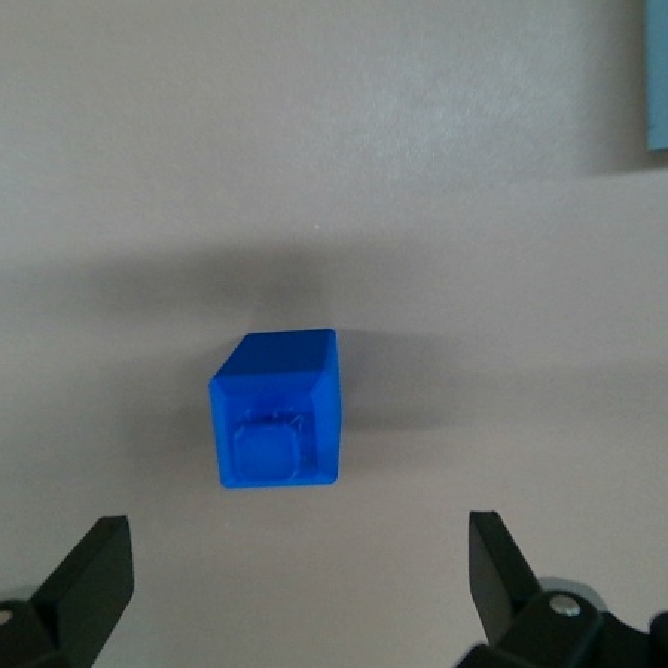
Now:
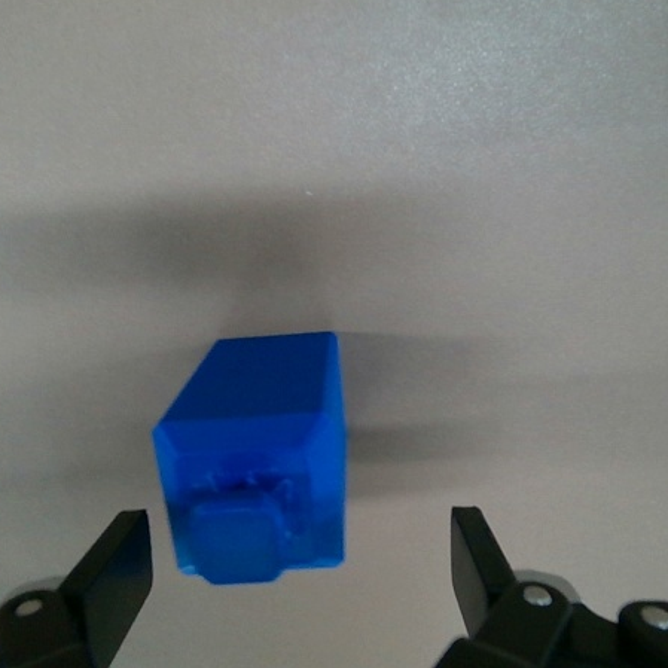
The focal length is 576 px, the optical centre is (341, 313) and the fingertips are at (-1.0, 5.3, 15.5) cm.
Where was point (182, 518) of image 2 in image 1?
[227, 442]
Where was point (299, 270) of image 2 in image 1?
[308, 283]
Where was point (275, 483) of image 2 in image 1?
[292, 417]
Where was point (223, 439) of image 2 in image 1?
[257, 388]
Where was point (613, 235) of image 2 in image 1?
[540, 260]
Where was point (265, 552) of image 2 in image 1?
[284, 459]
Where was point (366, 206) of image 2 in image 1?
[358, 236]
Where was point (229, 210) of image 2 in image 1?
[258, 239]
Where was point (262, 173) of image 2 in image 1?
[283, 212]
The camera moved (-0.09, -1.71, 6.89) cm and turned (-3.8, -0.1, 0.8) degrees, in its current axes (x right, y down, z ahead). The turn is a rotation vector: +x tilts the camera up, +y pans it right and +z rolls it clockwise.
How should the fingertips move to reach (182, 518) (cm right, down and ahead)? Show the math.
Match in image 1: (227, 442)
Lens distortion: small
Corrected for the turn = (227, 442) rotated by (3.8, 0.1, -0.8) degrees = (231, 404)
Shift in y = 404 − 518 = -114 px
Pixels from centre = 404 − 313 = 91 px
Depth = (focal length × move down − pixels from centre × move ahead) / shift = (576 × (-1.71) − 91 × 6.89) / (-114) = (-984.96 − 626.99) / (-114) = -1611.95 / (-114) = 14.1 cm
Right of the camera = (x − centre x) × depth / focal length = (182 − 341) × 14.1 / 576 = -3.9 cm
Down from the camera = (y − centre y) × depth / focal length = (518 − 313) × 14.1 / 576 = 5.0 cm
From the fingertips = (right, down, depth) − fingertips = (-3.9, 5.0, 14.1) − (-1.0, 5.3, 15.5) = (-2.9, -0.3, -1.4) cm
Would the fingertips close on that exact spot? maybe
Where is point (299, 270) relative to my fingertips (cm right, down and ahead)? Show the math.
Match in image 1: (308, 283)
Lens distortion: small
Corrected for the turn = (308, 283) rotated by (3.8, 0.1, -0.8) degrees = (308, 245)
Shift in y = 245 − 270 = -25 px
Pixels from centre = 245 − 313 = -68 px
Depth = (focal length × move down − pixels from centre × move ahead) / shift = (576 × (-1.71) − (-68) × 6.89) / (-25) = (-984.96 − (-468.52)) / (-25) = -516.44 / (-25) = 20.7 cm
Right of the camera = (x − centre x) × depth / focal length = (299 − 341) × 20.7 / 576 = -1.5 cm
Down from the camera = (y − centre y) × depth / focal length = (270 − 313) × 20.7 / 576 = -1.5 cm
From the fingertips = (right, down, depth) − fingertips = (-1.5, -1.5, 20.7) − (-1.0, 5.3, 15.5) = (-0.5, -6.8, 5.2) cm
Would the fingertips close on that exact spot? no
